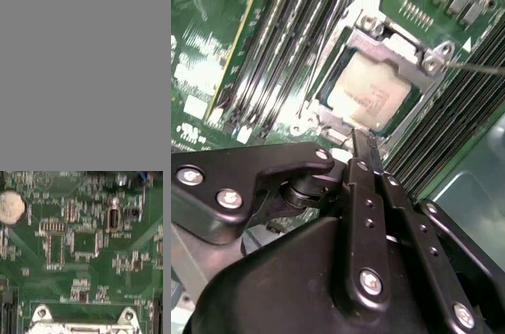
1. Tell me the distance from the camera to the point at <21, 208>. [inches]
approximately 7.5 inches
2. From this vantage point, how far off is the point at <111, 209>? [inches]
approximately 7.4 inches
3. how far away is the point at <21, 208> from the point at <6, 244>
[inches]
approximately 1.0 inches
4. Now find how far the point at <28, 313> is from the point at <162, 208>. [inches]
approximately 4.3 inches
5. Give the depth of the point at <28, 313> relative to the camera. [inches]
approximately 7.9 inches
